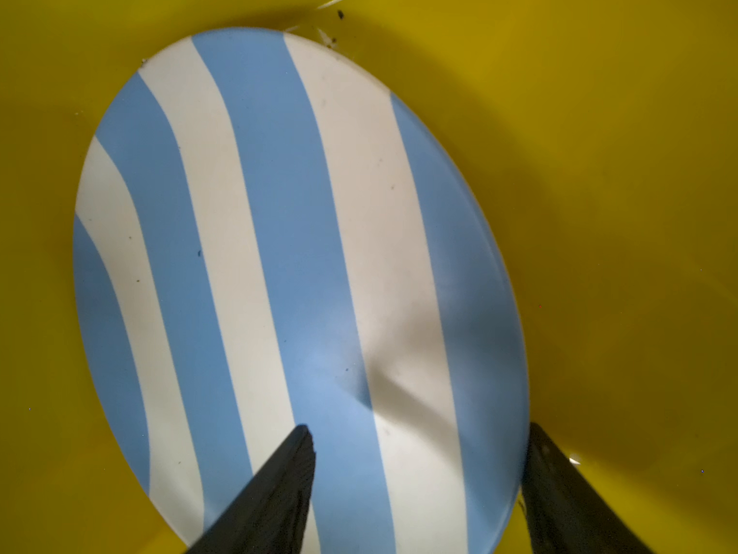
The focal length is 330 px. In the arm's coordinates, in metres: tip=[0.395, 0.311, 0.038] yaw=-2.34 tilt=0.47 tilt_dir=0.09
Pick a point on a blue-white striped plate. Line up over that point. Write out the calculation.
Blue-white striped plate: pixel (280, 255)
Spot straight below the gripper: (416, 431)
Offset right in the picture ≈ -0.049 m
Offset up in the picture ≈ 0.047 m
Picture right, in the arm's axes = (cos(yaw), sin(yaw)) = (cos(-2.34), sin(-2.34)) = (-0.696, -0.718)
Picture up, in the arm's axes = (-sin(yaw), cos(yaw)) = (0.718, -0.696)
Move = offset right × picture right + offset up × picture up = -0.049 × (-0.696, -0.718) + 0.047 × (0.718, -0.696) = (0.068, 0.002) m
Target = tip + move = (0.395, 0.311) + (0.068, 0.002) = (0.463, 0.313) m
Distance to move = √(0.068² + 0.002²) = 0.068 m
Lined up before the move (within 0.02 m)? 0.068 ≥ 0.02, so no
